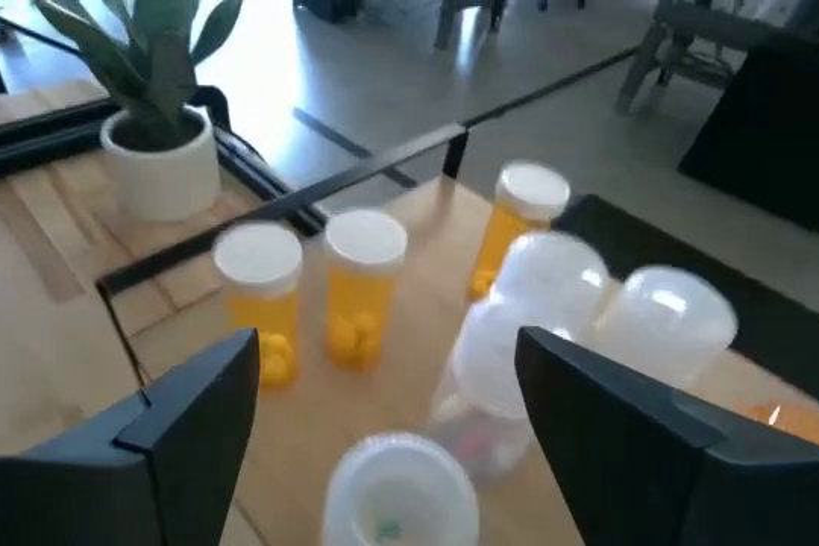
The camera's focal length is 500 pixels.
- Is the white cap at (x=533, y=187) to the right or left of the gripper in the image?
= right
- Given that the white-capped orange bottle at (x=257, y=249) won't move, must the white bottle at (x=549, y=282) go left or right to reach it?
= left
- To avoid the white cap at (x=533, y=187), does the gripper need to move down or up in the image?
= down
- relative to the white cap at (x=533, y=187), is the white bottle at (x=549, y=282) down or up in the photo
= down
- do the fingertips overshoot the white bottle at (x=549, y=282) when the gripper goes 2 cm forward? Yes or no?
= no
